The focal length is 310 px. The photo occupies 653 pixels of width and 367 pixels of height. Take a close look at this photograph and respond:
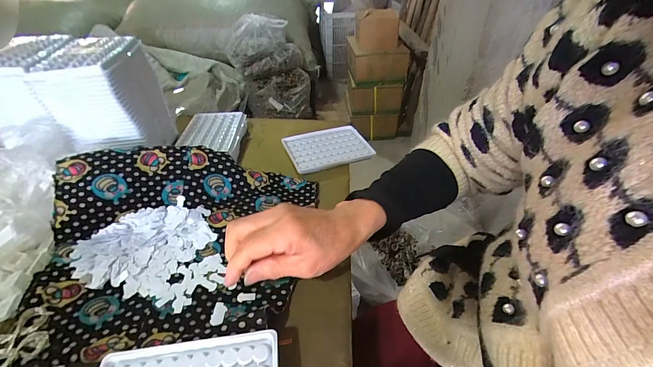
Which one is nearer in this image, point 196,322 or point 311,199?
point 196,322

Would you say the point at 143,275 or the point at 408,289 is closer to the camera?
the point at 143,275

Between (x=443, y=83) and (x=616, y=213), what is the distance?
4.316 ft

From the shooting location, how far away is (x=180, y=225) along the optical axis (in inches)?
14.08

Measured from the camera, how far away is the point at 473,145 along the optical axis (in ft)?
1.09

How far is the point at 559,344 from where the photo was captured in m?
0.17

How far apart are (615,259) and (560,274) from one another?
0.03 meters

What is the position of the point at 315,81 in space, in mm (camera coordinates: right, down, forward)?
(-77, -727, 2182)

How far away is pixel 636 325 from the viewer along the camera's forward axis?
0.462ft

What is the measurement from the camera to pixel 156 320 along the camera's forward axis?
11.09 inches

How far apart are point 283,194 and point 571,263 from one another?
1.024 ft

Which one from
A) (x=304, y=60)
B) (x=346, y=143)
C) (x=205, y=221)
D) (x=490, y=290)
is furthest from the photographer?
(x=304, y=60)

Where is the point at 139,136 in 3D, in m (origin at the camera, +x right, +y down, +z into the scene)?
(-0.248, -0.062, 0.406)

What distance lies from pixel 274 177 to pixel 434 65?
126.0 centimetres

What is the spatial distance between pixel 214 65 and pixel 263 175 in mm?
1525

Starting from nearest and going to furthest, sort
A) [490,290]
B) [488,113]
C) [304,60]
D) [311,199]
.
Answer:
[490,290]
[488,113]
[311,199]
[304,60]

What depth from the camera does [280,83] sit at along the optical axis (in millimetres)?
1607

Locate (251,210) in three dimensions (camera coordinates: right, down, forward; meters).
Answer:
(-0.094, 0.034, 0.384)

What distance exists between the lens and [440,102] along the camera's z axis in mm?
1371

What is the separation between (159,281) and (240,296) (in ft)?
0.29

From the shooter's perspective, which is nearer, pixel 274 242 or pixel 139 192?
pixel 274 242

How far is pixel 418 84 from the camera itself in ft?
6.27

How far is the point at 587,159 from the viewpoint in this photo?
186 millimetres
